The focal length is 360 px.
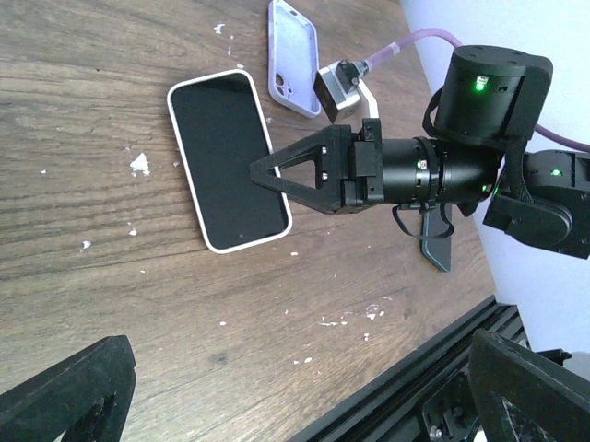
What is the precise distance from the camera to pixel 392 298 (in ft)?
1.51

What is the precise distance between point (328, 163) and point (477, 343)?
0.21m

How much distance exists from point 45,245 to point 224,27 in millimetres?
296

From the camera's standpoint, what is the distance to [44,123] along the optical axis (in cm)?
25.4

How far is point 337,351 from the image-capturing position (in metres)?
0.38

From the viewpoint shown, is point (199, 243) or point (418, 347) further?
point (418, 347)

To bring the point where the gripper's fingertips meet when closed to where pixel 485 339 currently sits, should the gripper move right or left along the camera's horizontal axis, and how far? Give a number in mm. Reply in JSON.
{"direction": "right", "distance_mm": 45}

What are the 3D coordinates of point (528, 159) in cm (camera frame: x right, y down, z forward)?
(18.6, -5.2, 28.9)

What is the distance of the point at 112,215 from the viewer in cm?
26.7

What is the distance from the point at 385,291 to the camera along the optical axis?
1.500ft

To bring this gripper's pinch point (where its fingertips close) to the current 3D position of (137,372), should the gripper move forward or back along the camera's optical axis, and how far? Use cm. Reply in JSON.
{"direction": "forward", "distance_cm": 15.5}

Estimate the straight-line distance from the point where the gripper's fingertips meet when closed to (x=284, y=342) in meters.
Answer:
0.25

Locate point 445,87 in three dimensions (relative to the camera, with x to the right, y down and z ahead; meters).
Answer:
(0.111, -0.104, 0.271)

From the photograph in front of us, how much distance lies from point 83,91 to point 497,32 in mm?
729

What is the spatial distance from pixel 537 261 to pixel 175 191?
67.9 centimetres

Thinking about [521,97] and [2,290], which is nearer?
[2,290]

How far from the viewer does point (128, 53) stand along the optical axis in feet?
1.02

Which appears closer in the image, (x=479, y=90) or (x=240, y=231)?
(x=479, y=90)

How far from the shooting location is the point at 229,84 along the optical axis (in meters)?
0.32

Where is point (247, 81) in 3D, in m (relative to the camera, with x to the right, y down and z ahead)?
(-0.049, -0.135, 0.341)

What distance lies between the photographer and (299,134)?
0.43m

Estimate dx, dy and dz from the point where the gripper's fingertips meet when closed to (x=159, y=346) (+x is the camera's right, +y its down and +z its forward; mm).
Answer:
(-103, 55, 169)

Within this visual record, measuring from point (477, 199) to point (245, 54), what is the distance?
0.957ft

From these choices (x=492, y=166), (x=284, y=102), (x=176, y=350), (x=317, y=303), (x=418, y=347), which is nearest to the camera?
(x=176, y=350)

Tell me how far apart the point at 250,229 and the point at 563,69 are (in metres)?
0.65

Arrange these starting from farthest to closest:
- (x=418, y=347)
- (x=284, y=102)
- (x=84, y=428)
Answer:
(x=418, y=347), (x=284, y=102), (x=84, y=428)

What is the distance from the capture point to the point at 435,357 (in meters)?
0.49
